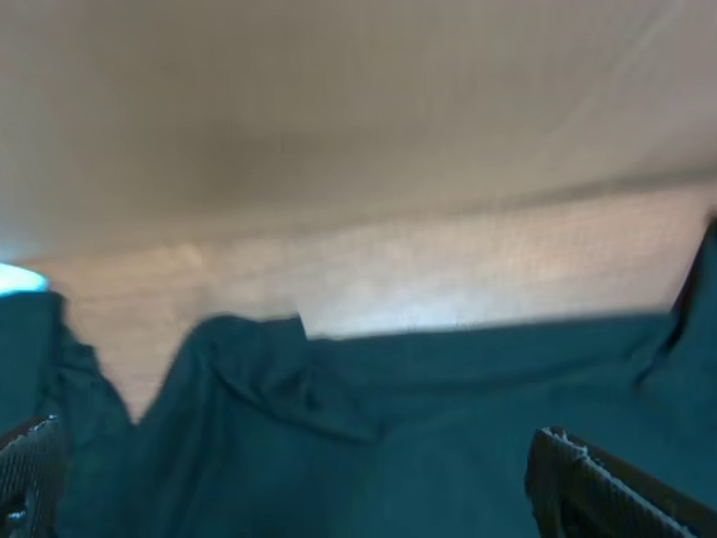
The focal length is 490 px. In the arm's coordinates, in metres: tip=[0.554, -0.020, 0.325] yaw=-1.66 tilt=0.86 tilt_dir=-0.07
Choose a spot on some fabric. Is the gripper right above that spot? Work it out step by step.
Fabric: pixel (312, 438)
Spot straight below the gripper: (303, 469)
Offset right in the image ≈ 0.008 m
Offset up in the image ≈ 0.024 m
Image right, in the arm's axes = (cos(yaw), sin(yaw)) = (cos(-1.66), sin(-1.66)) = (-0.089, -0.996)
Image up, in the arm's axes = (-sin(yaw), cos(yaw)) = (0.996, -0.089)
Move = offset right × image right + offset up × image up = 0.008 × (-0.089, -0.996) + 0.024 × (0.996, -0.089) = (0.023, -0.010) m
Target = tip + move = (0.554, -0.020) + (0.023, -0.010) = (0.577, -0.030) m
Length of the move = √(0.023² + (-0.010)²) = 0.025 m
Lined up (within 0.02 m)? 0.025 ≥ 0.02, so no
